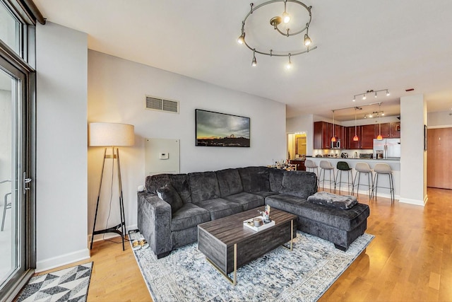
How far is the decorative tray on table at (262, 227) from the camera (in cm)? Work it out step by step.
Endpoints: (245, 227), (273, 220)
Actual size ≈ 32.2 cm
Size in pixels = sqrt((273 - 245)^2 + (227 - 220)^2) = 29 px
Focal length ≈ 190 px
Distance from the camera = focal length * actual size / size in pixels = 190 * 32.2 / 29 = 211.0 cm
